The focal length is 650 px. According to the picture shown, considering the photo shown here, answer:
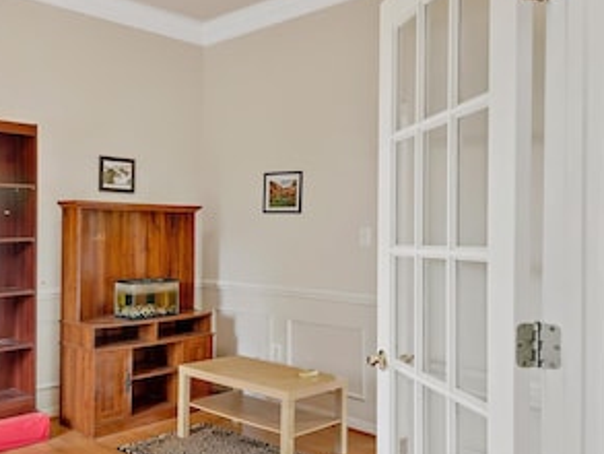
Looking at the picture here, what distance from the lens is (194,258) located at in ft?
16.3

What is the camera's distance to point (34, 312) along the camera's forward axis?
379 cm

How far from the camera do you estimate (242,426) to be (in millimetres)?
4092

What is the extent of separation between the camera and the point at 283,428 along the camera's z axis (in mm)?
3294

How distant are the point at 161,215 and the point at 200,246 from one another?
1.83 ft

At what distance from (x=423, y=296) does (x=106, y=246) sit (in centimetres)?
309

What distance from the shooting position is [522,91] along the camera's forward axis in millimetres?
1305

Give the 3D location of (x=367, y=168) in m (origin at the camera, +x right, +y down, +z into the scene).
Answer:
(0.39, -0.37, 4.22)

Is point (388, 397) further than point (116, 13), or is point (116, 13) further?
point (116, 13)

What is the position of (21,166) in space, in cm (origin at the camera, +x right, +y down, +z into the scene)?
(-177, -39, 392)

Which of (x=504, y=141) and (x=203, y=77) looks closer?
(x=504, y=141)

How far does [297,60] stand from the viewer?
4604mm

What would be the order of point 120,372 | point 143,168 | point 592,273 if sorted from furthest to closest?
1. point 143,168
2. point 120,372
3. point 592,273

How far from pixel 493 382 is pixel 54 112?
3669 mm

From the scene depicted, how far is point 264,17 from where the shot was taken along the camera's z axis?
4769 mm

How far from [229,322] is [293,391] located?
1.69 meters

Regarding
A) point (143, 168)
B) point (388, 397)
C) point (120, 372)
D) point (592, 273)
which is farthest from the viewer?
point (143, 168)

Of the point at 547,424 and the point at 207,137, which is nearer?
the point at 547,424

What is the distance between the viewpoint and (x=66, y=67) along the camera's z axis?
4276mm

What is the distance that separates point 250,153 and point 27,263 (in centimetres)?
183

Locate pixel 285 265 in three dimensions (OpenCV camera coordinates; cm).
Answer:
(-14, 27, 464)

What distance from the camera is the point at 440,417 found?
1.66 metres

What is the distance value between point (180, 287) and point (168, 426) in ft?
3.29
